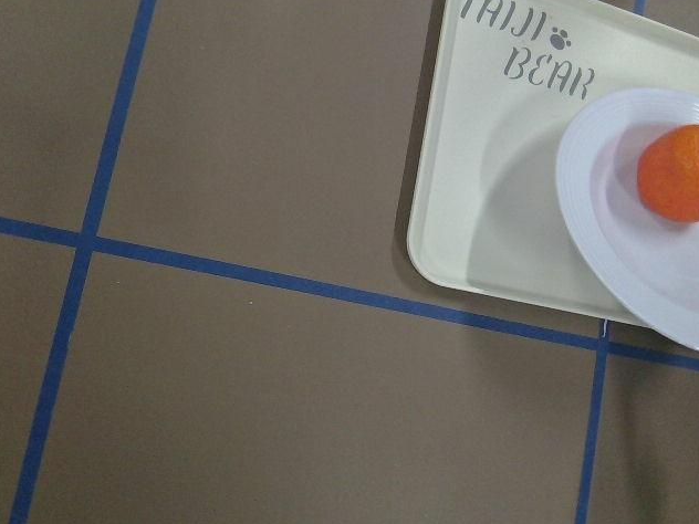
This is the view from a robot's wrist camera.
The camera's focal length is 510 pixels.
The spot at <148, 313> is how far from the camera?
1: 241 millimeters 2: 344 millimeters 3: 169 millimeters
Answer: 2: 344 millimeters
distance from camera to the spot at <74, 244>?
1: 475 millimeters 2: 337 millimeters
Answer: 2: 337 millimeters
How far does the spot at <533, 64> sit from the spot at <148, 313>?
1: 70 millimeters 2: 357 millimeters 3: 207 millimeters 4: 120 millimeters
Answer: 2: 357 millimeters
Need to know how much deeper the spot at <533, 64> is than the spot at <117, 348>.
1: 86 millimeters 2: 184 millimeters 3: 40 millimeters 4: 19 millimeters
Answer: 1: 86 millimeters
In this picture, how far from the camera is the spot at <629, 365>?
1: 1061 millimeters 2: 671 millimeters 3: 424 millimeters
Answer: 3: 424 millimeters
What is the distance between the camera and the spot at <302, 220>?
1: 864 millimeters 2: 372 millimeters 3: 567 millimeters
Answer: 2: 372 millimeters
